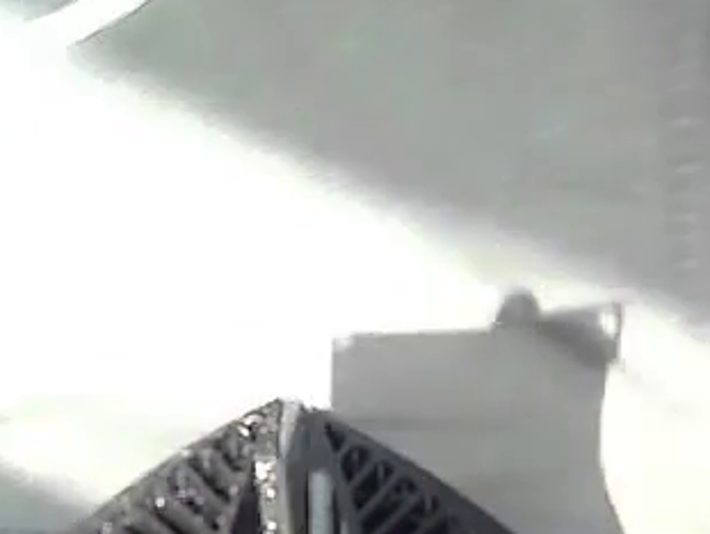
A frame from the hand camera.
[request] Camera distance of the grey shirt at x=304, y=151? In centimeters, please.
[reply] 15.3 centimeters
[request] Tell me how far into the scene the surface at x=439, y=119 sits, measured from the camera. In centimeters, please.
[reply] 15.1 centimeters
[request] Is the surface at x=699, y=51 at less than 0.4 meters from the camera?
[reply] yep
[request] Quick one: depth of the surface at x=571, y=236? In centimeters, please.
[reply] 15.8 centimeters
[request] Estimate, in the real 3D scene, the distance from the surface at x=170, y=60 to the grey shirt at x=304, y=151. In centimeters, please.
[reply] 2.3 centimeters
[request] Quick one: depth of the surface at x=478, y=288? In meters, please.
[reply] 0.160 meters
